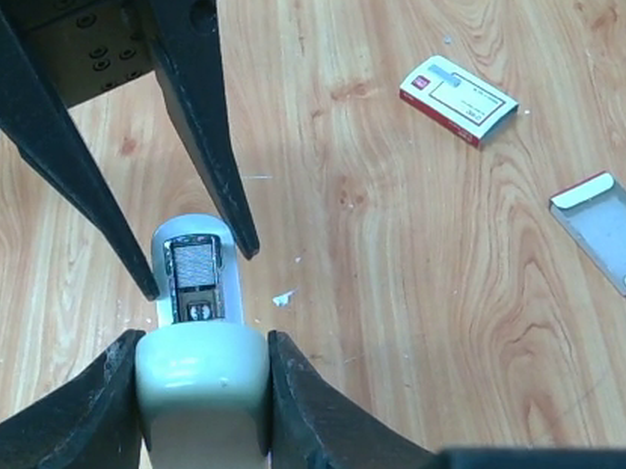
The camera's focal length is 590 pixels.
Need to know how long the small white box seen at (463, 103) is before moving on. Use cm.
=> Roughly 7.0cm.
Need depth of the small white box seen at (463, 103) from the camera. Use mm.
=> It's roughly 386mm from the lens.
